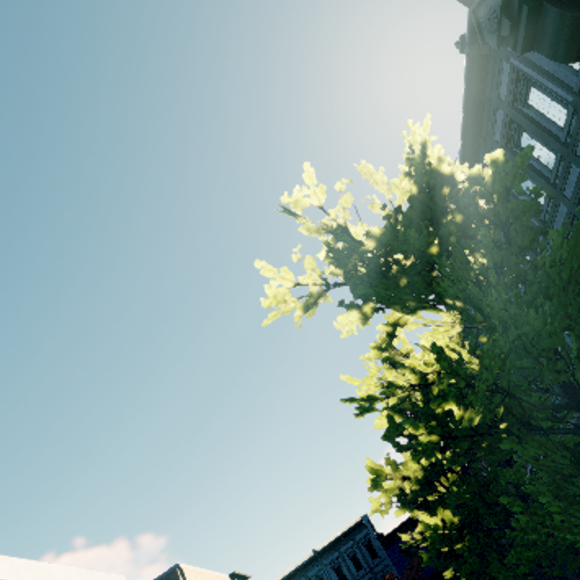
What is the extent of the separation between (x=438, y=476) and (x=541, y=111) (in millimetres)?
11780

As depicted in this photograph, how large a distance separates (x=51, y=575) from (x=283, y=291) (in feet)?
39.5

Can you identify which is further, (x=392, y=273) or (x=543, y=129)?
(x=543, y=129)

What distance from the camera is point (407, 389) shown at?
29.7 feet

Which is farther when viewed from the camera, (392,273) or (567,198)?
(567,198)

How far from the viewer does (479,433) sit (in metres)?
8.57

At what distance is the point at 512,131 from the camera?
47.5 ft

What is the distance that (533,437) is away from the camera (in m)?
7.19

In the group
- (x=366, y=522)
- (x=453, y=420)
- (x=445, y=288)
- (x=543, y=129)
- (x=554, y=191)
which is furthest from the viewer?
(x=366, y=522)

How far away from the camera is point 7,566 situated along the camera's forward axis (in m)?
14.7

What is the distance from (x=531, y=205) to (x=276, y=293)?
4430 mm

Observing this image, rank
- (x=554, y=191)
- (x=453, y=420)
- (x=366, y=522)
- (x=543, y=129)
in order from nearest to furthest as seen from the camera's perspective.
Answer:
(x=453, y=420) < (x=543, y=129) < (x=554, y=191) < (x=366, y=522)

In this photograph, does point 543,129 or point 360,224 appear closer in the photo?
point 360,224

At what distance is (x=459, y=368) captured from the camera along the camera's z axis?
6.70 metres

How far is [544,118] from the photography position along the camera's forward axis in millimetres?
13019

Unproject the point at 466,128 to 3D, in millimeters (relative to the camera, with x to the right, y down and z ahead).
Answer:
(5660, -5180, 15628)

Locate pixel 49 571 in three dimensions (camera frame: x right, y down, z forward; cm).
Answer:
(-626, 751, 1622)

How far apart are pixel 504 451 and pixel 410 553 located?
43.9 m

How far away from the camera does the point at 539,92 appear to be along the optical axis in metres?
12.7

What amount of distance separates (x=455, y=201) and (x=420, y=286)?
1493 mm

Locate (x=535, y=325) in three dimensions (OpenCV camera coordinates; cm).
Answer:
(346, 50, 694)

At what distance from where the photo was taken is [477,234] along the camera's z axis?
8.25 m

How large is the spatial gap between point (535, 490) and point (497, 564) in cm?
784
